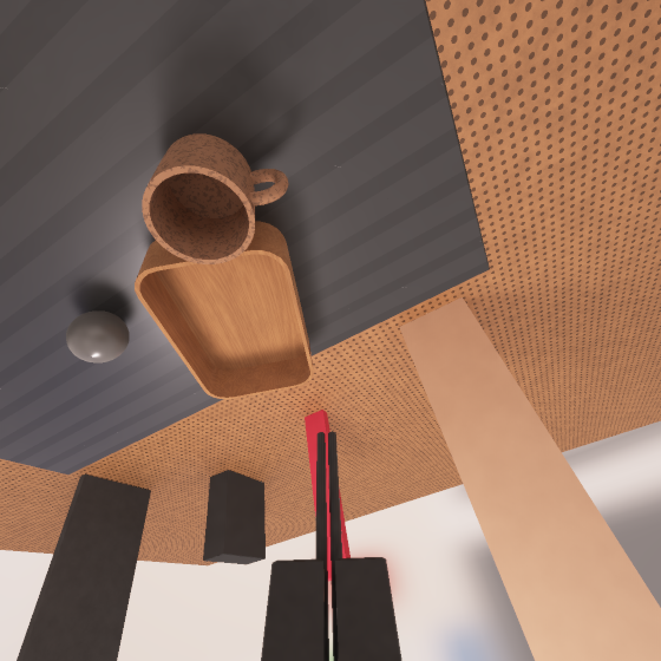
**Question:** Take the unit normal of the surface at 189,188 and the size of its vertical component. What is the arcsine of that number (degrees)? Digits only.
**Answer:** 90

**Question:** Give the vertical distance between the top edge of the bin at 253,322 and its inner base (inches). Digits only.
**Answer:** 1.8

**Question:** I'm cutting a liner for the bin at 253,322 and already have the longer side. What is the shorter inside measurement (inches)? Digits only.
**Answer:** 5.3

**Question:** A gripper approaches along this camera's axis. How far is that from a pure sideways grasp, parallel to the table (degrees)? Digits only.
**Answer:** 42

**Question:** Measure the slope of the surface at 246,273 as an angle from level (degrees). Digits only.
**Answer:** 0

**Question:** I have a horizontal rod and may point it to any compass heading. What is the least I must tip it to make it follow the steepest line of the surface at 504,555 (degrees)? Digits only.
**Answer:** 90

